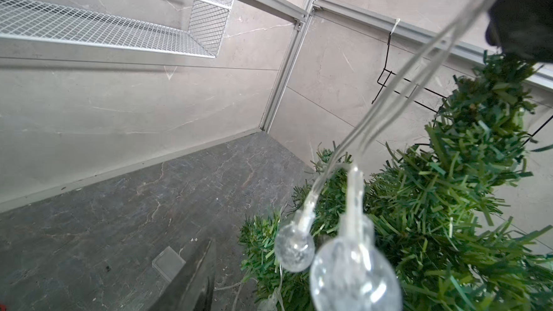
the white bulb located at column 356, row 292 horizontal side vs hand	right
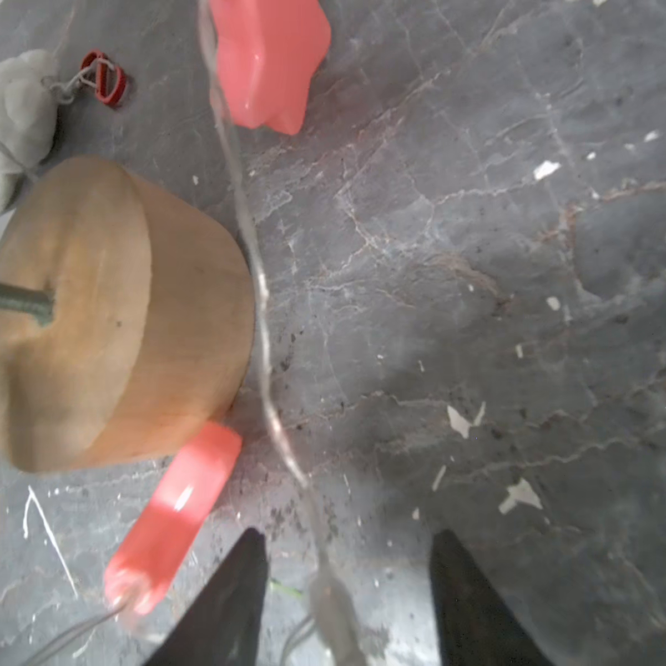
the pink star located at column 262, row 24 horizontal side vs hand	left
